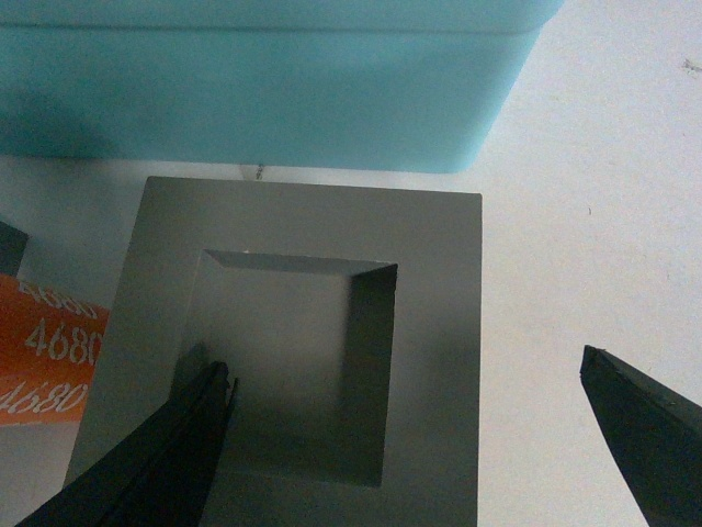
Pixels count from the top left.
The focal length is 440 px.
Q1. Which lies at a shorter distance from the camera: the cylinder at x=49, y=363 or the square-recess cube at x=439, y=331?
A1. The nearer one is the square-recess cube.

